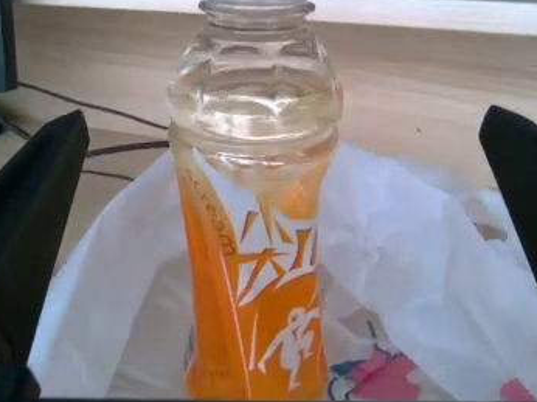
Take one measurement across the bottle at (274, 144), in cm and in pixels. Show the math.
Real size ≈ 5.7 cm
Opposite edges: (171, 144), (336, 144)
Size in pixels = 336 - 171 = 165 px
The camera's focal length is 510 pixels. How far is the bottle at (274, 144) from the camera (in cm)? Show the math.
Distance from the camera = focal length · real size / size in pixels = 510 · 5.7 / 165 = 17.6 cm
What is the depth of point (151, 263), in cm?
28.9
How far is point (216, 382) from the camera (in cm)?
22.1
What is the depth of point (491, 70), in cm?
41.7
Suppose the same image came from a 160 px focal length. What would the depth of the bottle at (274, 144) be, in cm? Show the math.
Distance from the camera = focal length · real size / size in pixels = 160 · 5.7 / 165 = 5.5 cm
